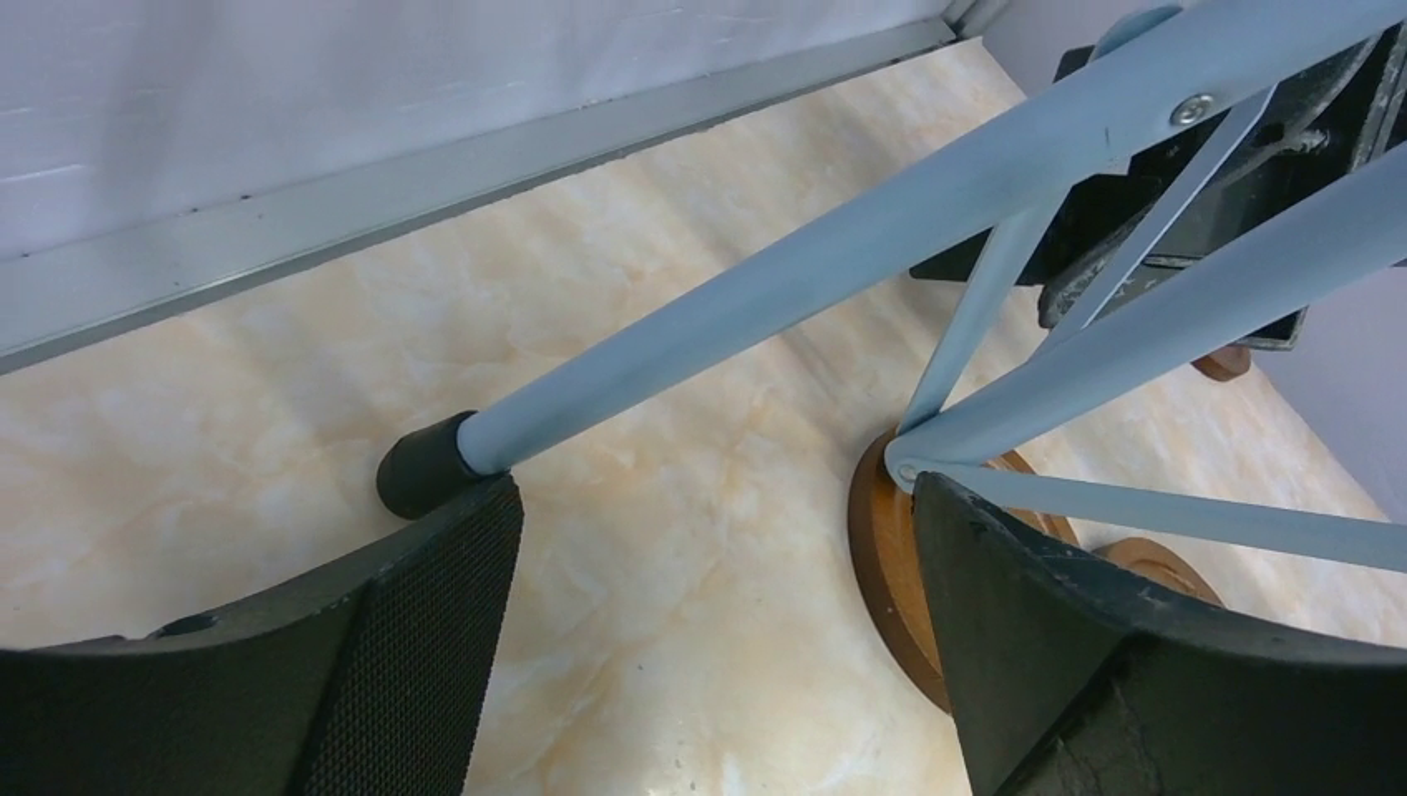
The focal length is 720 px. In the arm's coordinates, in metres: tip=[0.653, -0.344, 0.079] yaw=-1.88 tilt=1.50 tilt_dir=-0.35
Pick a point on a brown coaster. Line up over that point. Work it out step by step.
Brown coaster: pixel (881, 504)
Where the gripper would land: (630, 563)
Gap right in the picture: about 0.081 m
Gap up in the picture: about 0.033 m
Picture right, in the arm's axes = (cos(yaw), sin(yaw)) = (cos(-1.88), sin(-1.88)) = (-0.304, -0.953)
Picture up, in the arm's axes = (-sin(yaw), cos(yaw)) = (0.953, -0.304)
Move = gap right * picture right + gap up * picture up = 0.081 * (-0.304, -0.953) + 0.033 * (0.953, -0.304) = (0.007, -0.087) m
Goal = tip + move = (0.653, -0.344) + (0.007, -0.087) = (0.660, -0.431) m
Distance to move = sqrt(0.007^2 + (-0.087)^2) = 0.087 m
Lined up before the move (within 0.02 m)? 0.087 >= 0.02, so no
